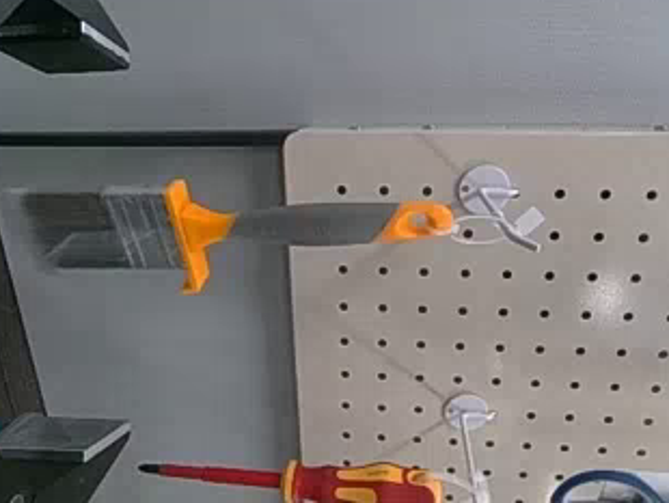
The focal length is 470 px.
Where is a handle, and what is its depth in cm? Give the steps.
Position in the image: (335, 223)
Edges: (233, 226), (451, 221)
Apparent size = √((451 − 233)² + (226 − 221)²) = 218 px
True size ≈ 10.8 cm
Distance = focal length × true size / apparent size = 470 × 10.8 / 218 = 23.3 cm
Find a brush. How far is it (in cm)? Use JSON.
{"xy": [121, 227], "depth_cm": 23.7}
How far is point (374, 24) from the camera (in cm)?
30.9
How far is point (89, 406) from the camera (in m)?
0.443
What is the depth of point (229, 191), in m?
0.355
